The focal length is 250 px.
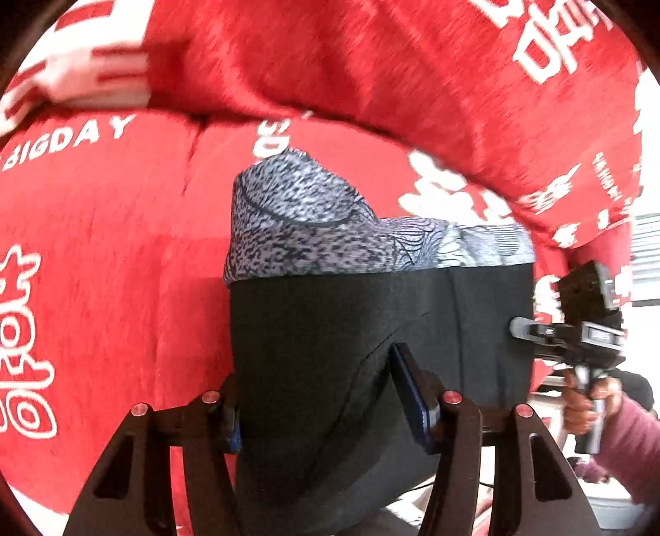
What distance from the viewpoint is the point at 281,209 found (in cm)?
10.9

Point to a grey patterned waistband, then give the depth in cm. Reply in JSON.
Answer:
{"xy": [314, 223], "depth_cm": 11.1}

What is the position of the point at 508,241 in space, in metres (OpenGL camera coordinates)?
(0.167, 0.037, -0.194)

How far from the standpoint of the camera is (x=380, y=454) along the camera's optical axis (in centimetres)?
10.6

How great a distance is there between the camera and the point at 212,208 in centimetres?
20.8

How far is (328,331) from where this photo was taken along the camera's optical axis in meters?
0.105

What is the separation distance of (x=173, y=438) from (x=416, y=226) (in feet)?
0.502

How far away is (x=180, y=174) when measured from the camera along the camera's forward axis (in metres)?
0.203

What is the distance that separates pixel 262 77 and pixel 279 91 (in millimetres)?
28

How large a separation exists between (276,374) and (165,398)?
0.146 metres

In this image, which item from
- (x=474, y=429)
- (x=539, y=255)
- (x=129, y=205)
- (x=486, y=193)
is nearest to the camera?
(x=474, y=429)

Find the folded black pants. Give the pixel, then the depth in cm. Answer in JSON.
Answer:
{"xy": [330, 338], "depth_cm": 10.4}

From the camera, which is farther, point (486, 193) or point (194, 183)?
point (486, 193)

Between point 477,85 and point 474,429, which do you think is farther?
point 477,85

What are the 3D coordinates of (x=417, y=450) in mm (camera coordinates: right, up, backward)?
(48, -94, -112)

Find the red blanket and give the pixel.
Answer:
[103,268]

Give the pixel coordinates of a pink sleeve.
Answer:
[611, 433]

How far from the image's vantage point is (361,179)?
0.273 meters

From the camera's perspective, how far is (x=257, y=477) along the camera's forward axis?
3.42 inches

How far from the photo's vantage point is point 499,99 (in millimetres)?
203

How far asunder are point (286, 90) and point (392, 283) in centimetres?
23.9
